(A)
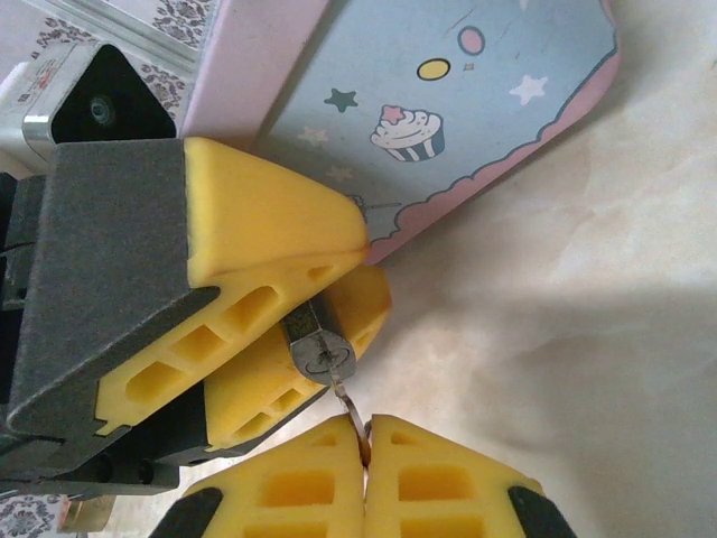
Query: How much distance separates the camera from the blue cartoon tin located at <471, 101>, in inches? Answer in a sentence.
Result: The depth at the blue cartoon tin located at <471, 101> is 3.7 inches.
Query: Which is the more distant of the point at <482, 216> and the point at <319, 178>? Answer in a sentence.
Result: Of the point at <482, 216> and the point at <319, 178>, the one with the larger depth is the point at <482, 216>.
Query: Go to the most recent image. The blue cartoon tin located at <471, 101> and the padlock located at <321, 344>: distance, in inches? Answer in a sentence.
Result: A string stretched from the blue cartoon tin located at <471, 101> to the padlock located at <321, 344> would measure 2.4 inches.
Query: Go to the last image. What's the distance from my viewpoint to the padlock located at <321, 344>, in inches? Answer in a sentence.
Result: Judging by eye, the padlock located at <321, 344> is 3.8 inches from the camera.
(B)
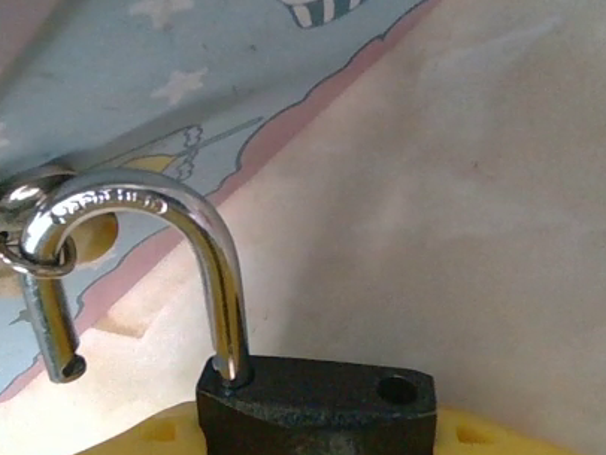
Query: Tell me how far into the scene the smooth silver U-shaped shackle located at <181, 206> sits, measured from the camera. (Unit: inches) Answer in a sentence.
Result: Looking through the camera, the smooth silver U-shaped shackle located at <181, 206> is about 2.8 inches away.
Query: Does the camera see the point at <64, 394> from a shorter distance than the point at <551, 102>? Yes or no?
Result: No
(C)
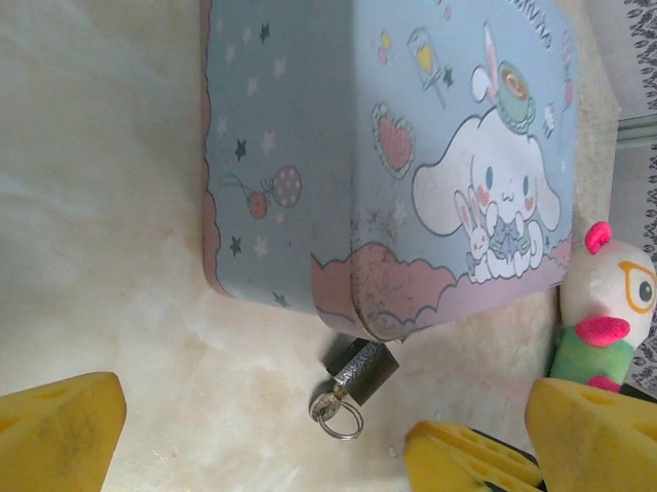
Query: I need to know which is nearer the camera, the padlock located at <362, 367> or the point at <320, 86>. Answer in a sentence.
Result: Of the padlock located at <362, 367> and the point at <320, 86>, the shallower in depth is the point at <320, 86>.
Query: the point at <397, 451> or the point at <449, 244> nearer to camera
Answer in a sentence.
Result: Of the point at <397, 451> and the point at <449, 244>, the shallower in depth is the point at <449, 244>.
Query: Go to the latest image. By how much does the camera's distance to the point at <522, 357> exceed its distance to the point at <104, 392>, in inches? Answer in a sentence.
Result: The offset in depth of the point at <522, 357> relative to the point at <104, 392> is 11.3 inches.
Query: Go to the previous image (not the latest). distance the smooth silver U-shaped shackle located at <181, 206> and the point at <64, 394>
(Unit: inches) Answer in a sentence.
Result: The actual distance between the smooth silver U-shaped shackle located at <181, 206> and the point at <64, 394> is close to 3.4 inches.
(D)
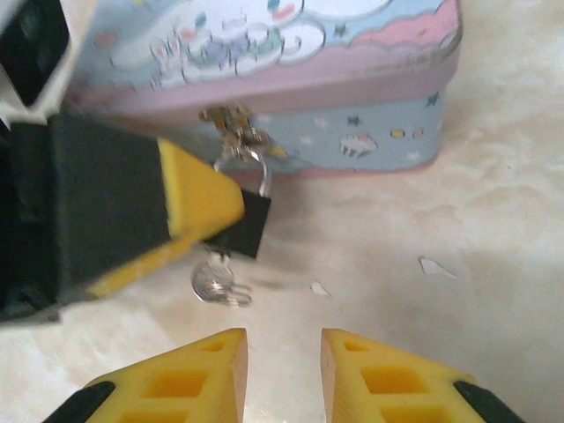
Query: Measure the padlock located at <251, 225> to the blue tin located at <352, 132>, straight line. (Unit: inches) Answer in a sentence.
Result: The padlock located at <251, 225> and the blue tin located at <352, 132> sit about 2.3 inches from each other.
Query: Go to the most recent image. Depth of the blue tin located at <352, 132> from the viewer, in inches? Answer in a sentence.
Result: Relative to the camera, the blue tin located at <352, 132> sits at a depth of 5.8 inches.
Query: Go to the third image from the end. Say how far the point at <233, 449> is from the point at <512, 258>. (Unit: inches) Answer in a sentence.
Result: The real-world distance between the point at <233, 449> and the point at <512, 258> is approximately 1.9 inches.
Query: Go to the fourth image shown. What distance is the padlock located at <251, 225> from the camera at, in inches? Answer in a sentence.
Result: Looking through the camera, the padlock located at <251, 225> is about 5.7 inches away.
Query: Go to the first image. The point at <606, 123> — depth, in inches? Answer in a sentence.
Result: Judging by eye, the point at <606, 123> is 4.2 inches from the camera.
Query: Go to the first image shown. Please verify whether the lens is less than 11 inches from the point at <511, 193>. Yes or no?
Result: Yes
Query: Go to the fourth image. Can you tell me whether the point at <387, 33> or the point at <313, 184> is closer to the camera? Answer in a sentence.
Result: From the camera's viewpoint, the closer of the point at <387, 33> and the point at <313, 184> is the point at <387, 33>.
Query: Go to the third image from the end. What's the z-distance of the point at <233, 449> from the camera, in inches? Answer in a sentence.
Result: Judging by eye, the point at <233, 449> is 3.1 inches from the camera.
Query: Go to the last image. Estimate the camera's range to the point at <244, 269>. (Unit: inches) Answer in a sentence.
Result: The distance between the lens and the point at <244, 269> is 7.2 inches.
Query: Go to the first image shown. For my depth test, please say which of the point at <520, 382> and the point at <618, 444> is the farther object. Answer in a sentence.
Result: Between the point at <618, 444> and the point at <520, 382>, the one that lies farther from the camera is the point at <520, 382>.
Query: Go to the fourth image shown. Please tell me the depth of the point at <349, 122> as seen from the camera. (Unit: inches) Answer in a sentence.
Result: Along the camera's viewing axis, the point at <349, 122> is 5.6 inches out.
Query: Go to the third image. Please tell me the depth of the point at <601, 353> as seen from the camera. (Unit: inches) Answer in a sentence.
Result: Along the camera's viewing axis, the point at <601, 353> is 15.3 inches out.
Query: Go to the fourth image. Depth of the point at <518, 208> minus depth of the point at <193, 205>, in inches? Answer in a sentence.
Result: The extra depth of the point at <518, 208> over the point at <193, 205> is 1.2 inches.
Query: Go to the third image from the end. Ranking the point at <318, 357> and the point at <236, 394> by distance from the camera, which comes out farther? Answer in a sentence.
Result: Measured from the camera, the farther of the point at <318, 357> and the point at <236, 394> is the point at <318, 357>.
